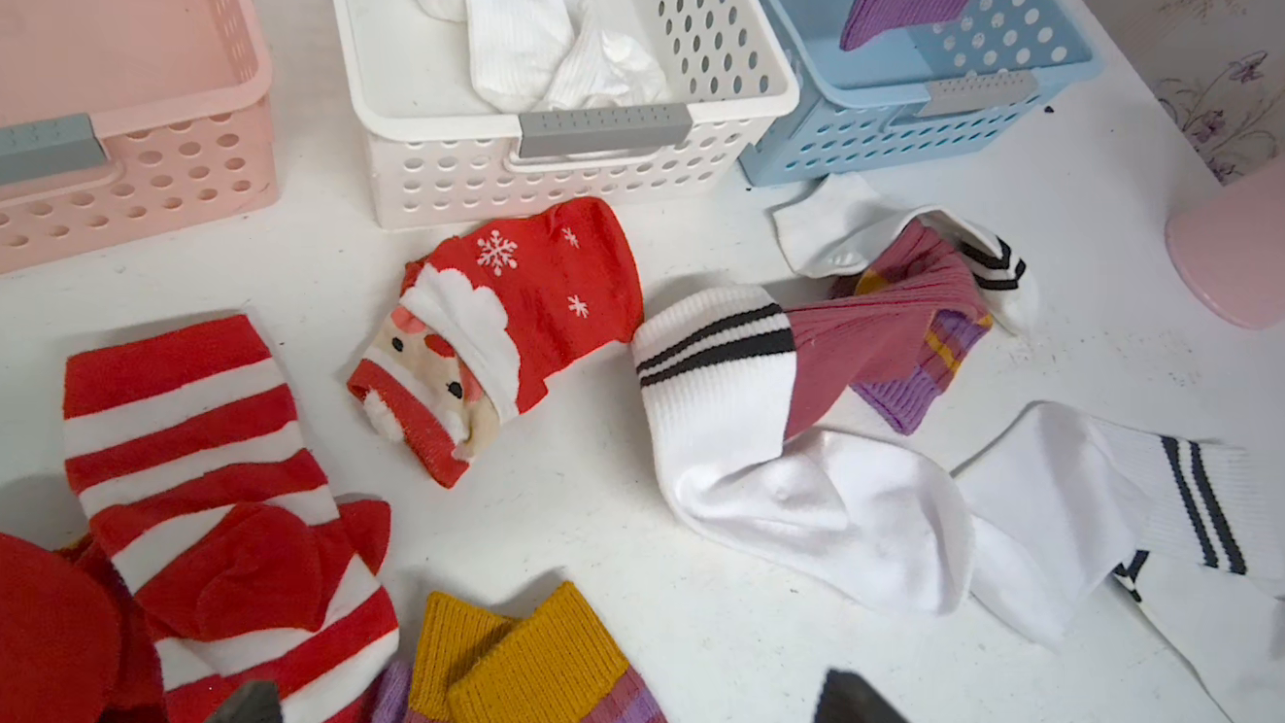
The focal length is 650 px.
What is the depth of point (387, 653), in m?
0.242
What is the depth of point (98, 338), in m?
0.281
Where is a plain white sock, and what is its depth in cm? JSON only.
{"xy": [847, 508], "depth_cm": 29.1}
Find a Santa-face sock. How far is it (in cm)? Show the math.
Pixel: (523, 293)
Edge pixels: (373, 423), (616, 220)
Apparent size = √((616 - 373)² + (423 - 220)²) = 317 px
True size ≈ 15.6 cm
Distance = focal length × true size / apparent size = 650 × 15.6 / 317 = 32.0 cm
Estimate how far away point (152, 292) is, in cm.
29.4
